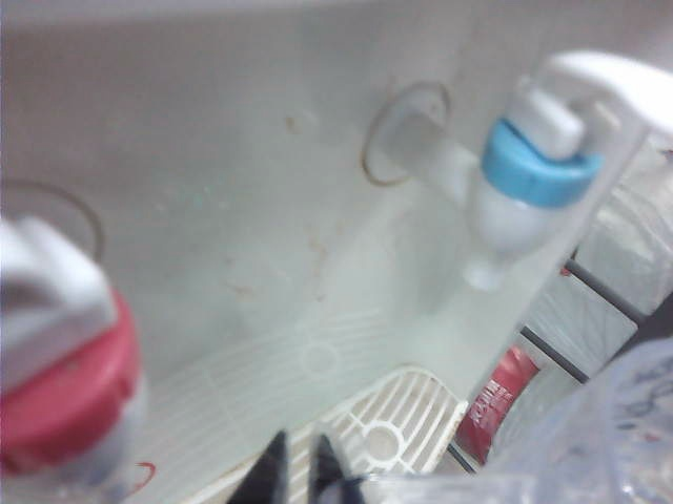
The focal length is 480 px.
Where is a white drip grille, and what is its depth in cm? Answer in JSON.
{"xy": [389, 431], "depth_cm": 24.9}
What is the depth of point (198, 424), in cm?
17.6
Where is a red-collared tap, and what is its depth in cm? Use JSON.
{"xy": [64, 389], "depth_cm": 5.5}
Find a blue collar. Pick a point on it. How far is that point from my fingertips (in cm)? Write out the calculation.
Where the fingertips would meet: pixel (298, 444), depth ≈ 9.5 cm
Blue collar: pixel (542, 163), depth ≈ 9.8 cm
Ahead = object depth - fingertip depth = 9.8 - 9.5 = 0.3 cm
Right of the fingertips ≈ 5.0 cm
Down from the fingertips ≈ -5.6 cm
Straight-line distance = √(ahead² + right² + down²) = √(0.3² + 5.0² + (-5.6)²) = 7.5 cm
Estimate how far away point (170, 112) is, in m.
0.091
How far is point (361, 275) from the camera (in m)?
0.177
